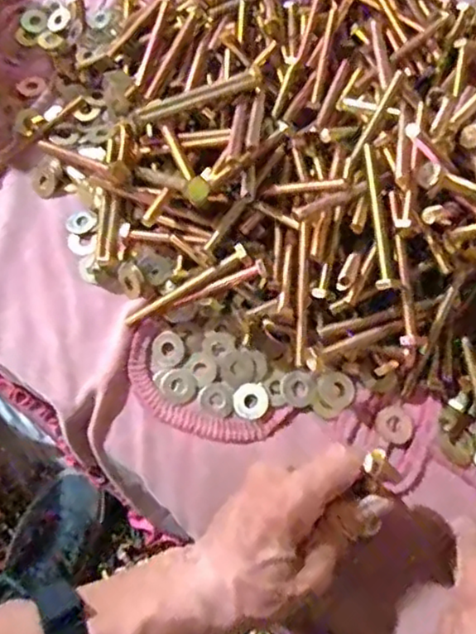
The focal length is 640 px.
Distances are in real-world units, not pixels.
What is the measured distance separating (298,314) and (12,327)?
215 millimetres

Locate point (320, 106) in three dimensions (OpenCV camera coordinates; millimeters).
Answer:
(68, -174, 507)

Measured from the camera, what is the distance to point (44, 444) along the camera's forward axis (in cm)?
91.6

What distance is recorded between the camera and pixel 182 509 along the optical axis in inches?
18.11

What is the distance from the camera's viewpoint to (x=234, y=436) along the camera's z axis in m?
0.467

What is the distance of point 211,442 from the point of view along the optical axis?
0.466 meters

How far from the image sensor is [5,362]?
485mm

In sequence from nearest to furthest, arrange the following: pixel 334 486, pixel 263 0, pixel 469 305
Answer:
pixel 334 486
pixel 469 305
pixel 263 0

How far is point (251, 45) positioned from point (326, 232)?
0.203 metres

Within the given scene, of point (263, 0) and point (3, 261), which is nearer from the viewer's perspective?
point (3, 261)

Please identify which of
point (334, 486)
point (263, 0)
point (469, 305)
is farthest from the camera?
point (263, 0)

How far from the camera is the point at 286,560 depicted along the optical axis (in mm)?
391

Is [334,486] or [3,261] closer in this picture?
[334,486]

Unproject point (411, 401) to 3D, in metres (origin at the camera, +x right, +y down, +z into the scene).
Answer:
(0.122, 0.056, 0.475)

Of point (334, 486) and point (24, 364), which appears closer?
point (334, 486)

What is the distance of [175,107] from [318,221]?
149 mm

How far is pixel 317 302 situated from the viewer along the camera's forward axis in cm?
45.4

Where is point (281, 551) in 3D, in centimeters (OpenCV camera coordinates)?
(2.4, 12.8, 38.9)

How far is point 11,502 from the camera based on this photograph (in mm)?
902

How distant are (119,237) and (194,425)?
148mm

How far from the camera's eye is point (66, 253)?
0.507 metres

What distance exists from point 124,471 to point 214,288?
14.7cm

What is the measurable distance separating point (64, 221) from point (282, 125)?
0.632ft
